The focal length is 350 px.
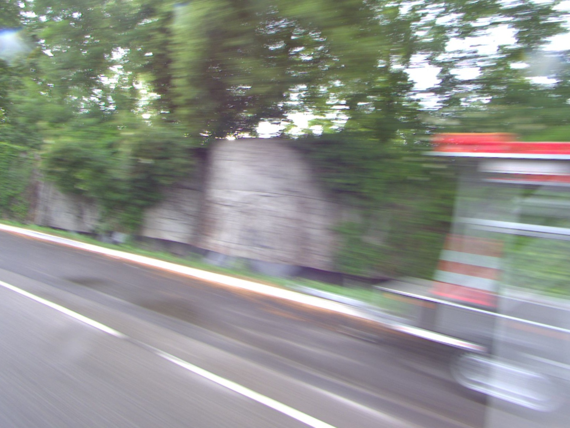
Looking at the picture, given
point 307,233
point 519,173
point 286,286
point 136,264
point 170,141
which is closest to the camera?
point 519,173

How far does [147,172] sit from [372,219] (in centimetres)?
752

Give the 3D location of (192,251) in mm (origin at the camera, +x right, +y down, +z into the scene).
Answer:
(-2895, 1137, 10946)

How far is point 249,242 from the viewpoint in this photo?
10.00 m

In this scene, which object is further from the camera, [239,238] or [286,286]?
[239,238]

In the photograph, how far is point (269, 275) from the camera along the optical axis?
9100mm

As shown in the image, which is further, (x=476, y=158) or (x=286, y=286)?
(x=286, y=286)

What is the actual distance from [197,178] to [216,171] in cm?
173

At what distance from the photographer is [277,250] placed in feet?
32.4

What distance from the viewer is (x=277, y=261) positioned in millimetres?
9855

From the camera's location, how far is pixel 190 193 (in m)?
12.5

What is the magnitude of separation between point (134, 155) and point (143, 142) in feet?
1.55

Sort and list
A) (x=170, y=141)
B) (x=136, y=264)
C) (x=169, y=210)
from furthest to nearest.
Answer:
(x=169, y=210), (x=170, y=141), (x=136, y=264)

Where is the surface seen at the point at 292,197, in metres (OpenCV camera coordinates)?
(0.21, -0.45, 9.93)

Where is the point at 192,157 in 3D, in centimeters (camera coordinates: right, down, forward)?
(-328, -194, 1247)

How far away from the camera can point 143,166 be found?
487 inches

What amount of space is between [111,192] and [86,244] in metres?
2.07

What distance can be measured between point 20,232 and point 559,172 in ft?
48.8

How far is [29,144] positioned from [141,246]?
14392mm

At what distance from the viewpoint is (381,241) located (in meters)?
10.7

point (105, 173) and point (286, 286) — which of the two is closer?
point (286, 286)

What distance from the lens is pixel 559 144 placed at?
352 centimetres

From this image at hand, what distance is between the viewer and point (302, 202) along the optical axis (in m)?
9.98
